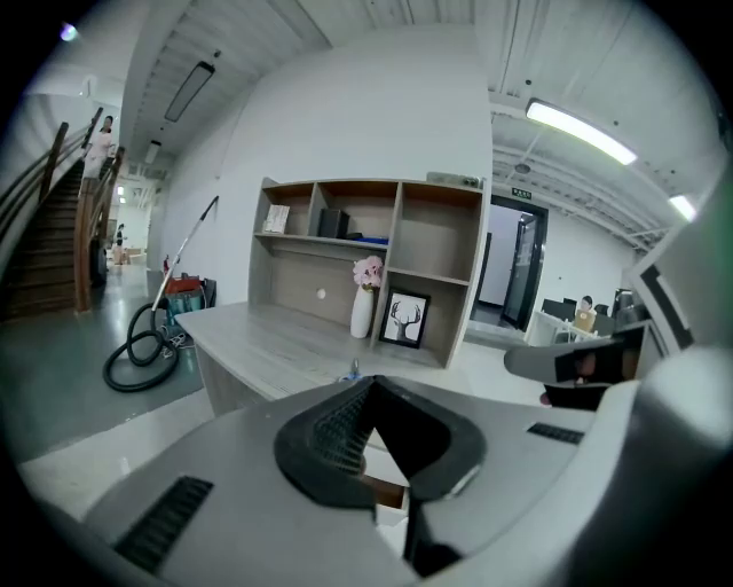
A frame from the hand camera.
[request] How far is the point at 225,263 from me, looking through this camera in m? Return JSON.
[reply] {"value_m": 1.06}
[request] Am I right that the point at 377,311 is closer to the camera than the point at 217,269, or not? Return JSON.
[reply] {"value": true}
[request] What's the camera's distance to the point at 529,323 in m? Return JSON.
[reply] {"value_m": 2.53}
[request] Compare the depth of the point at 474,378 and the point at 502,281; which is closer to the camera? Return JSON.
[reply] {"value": "point at 474,378"}
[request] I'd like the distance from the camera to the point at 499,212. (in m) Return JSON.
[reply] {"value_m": 3.27}
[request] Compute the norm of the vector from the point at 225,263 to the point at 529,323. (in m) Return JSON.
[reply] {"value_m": 4.38}
